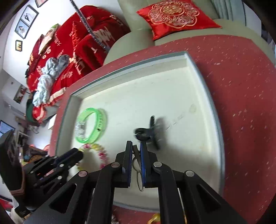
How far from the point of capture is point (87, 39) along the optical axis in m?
0.48

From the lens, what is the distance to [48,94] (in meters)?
0.91

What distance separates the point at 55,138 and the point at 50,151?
5.6 cm

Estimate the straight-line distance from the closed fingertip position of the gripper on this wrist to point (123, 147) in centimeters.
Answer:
3.0

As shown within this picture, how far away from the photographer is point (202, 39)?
17.3 centimetres

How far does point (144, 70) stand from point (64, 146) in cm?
24.2

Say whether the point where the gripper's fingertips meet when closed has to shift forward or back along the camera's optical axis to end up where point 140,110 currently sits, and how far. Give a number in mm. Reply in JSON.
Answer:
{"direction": "forward", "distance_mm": 37}

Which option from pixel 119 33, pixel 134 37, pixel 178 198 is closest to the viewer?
pixel 178 198

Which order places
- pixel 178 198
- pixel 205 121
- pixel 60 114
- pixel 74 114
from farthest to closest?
pixel 60 114 → pixel 74 114 → pixel 205 121 → pixel 178 198

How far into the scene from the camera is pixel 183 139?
0.396 feet

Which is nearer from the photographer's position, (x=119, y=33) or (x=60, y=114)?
(x=60, y=114)

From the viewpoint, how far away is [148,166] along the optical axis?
0.251 ft

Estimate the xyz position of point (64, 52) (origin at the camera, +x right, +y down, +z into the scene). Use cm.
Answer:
(-93.7, -86.2, 98.1)

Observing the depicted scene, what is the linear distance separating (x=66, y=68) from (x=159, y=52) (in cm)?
116.3

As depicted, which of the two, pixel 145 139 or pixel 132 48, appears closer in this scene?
pixel 145 139

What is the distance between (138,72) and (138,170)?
165 mm

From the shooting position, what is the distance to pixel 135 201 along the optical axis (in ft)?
0.37

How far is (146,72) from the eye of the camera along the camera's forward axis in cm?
18.5

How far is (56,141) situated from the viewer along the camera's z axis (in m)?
0.20

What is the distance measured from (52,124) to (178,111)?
1.69 m

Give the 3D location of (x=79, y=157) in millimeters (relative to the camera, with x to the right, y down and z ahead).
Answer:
(-97, 69, 159)

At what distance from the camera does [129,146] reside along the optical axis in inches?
4.13

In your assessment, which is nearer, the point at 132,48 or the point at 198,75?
the point at 198,75

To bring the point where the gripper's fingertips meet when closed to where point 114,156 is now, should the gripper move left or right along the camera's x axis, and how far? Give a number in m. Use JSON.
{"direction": "left", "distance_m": 0.032}

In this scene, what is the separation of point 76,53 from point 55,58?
104.4cm

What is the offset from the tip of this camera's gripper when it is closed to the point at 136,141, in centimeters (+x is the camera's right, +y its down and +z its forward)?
(0.1, -0.3, 1.7)

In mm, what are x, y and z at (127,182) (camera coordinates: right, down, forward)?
(-5, 45, 64)
